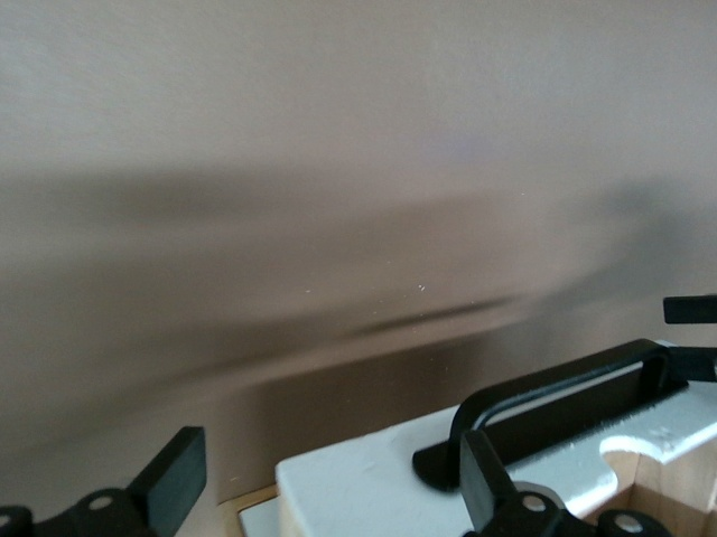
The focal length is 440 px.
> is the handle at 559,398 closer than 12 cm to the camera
No.
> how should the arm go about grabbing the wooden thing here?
Close the fingers around the raised bar of the black handle, and keep them from scraping the painted face.
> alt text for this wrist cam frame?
Black gripper fingers next to a pale wooden box-like object with a black handle, in front of a plain wall-like surface.
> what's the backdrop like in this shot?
It's a plain beige-grey surface with soft, blurry shadows across it.
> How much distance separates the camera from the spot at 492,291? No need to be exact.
41 cm.
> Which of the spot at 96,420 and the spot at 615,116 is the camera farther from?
The spot at 615,116.
